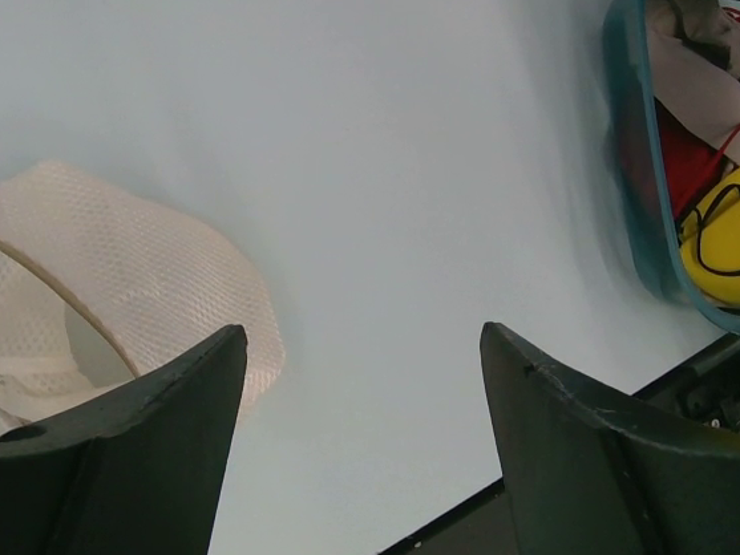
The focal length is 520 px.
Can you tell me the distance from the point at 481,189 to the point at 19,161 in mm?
331

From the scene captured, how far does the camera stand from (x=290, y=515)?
355mm

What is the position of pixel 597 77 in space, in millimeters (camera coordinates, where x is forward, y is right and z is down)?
(481, 213, -188)

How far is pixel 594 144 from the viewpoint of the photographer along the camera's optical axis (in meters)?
0.47

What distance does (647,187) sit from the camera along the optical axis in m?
0.43

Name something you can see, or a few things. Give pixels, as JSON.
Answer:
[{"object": "laundry bag", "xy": [140, 270]}]

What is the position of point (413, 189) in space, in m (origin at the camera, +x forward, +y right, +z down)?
(0.409, 0.035, -0.071)

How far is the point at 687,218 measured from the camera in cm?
43.4

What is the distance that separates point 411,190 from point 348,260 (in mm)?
77

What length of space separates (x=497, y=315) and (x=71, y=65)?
1.170 feet

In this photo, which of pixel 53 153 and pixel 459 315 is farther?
pixel 459 315

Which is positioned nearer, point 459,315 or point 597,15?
point 459,315

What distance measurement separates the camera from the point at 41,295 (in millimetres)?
319

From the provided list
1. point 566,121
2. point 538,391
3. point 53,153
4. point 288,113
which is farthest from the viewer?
point 566,121

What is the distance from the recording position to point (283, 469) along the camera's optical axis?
35.7 cm

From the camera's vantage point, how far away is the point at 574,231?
0.46 m

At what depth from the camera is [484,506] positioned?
15.73 inches

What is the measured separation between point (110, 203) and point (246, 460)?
18.8cm
